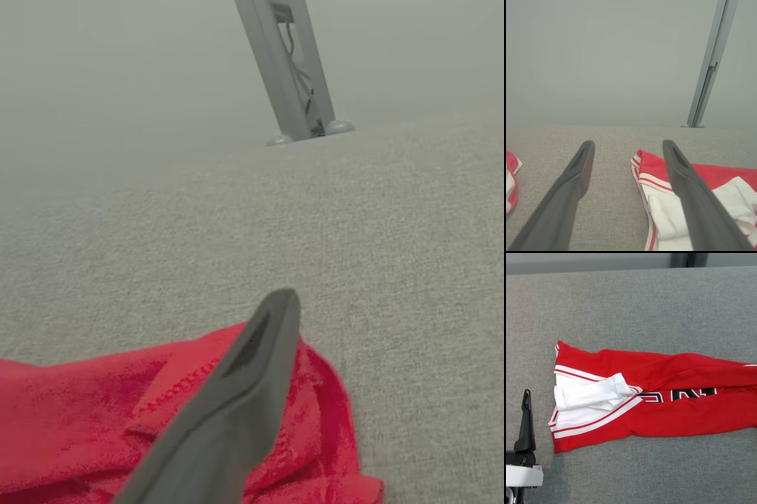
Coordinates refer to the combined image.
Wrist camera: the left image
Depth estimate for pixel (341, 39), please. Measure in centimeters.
59.6 cm
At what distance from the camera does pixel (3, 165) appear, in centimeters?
74.8 cm
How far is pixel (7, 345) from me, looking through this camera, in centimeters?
26.7 cm
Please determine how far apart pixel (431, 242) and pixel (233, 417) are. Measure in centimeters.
17.5 cm
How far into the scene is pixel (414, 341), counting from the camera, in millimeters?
190 mm
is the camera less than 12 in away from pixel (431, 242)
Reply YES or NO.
YES
